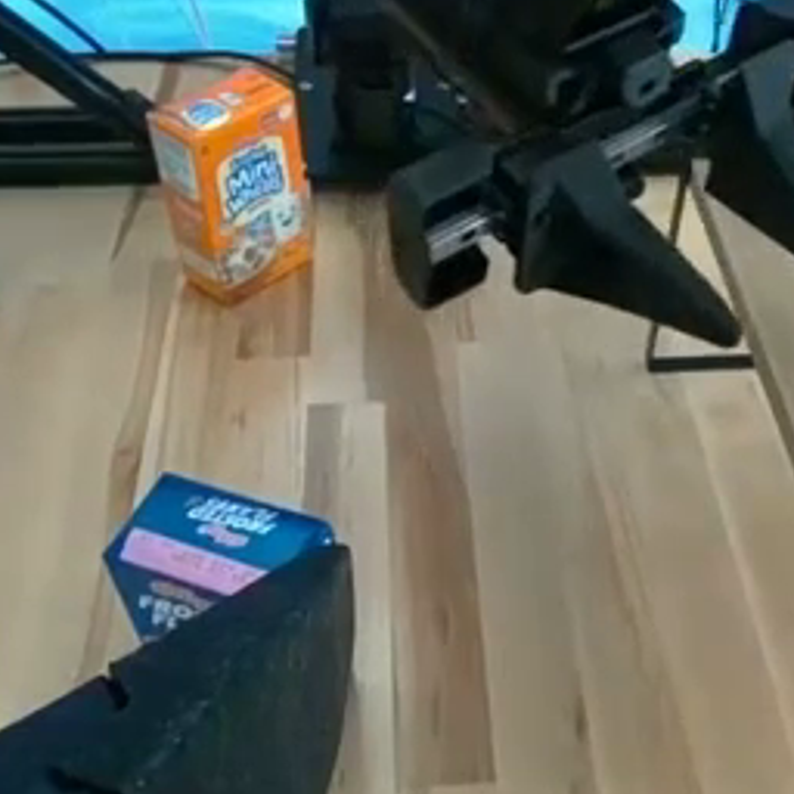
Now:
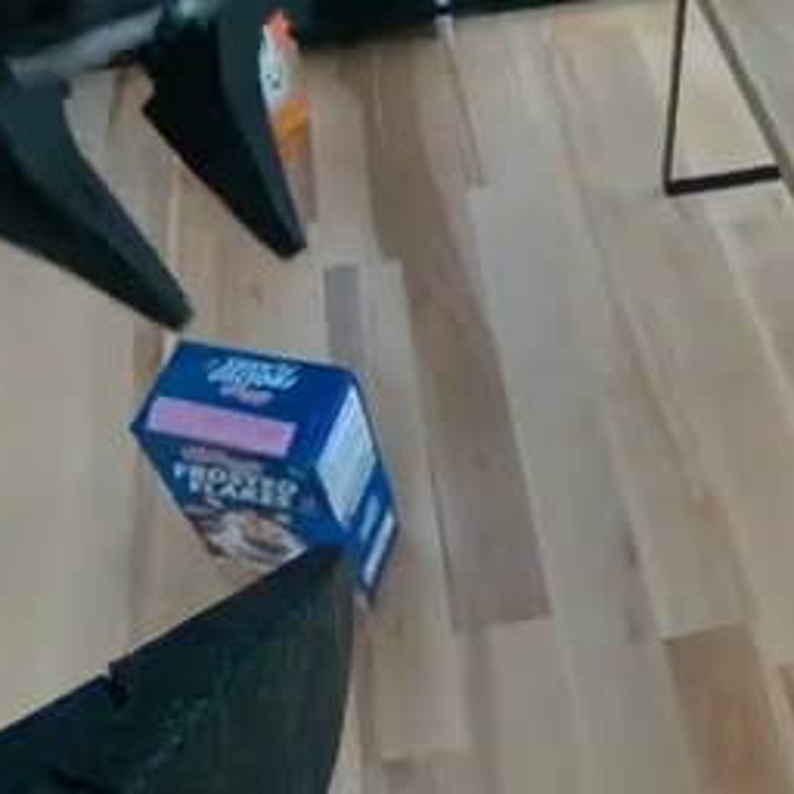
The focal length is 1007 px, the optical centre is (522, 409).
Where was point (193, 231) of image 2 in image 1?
[190, 348]
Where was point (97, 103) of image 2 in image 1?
[111, 216]
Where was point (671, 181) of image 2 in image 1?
[654, 357]
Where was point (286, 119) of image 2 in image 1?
[293, 254]
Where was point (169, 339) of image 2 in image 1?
[149, 461]
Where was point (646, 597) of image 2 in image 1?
[592, 772]
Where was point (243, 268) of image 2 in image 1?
[231, 392]
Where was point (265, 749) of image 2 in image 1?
on the gripper
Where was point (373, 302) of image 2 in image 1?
[354, 440]
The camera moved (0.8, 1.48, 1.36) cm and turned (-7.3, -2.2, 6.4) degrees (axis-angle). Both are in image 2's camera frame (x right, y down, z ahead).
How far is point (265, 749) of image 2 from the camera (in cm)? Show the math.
Match in image 1: it moves with the camera, so can't triangulate
Depth ≈ 8.0 cm
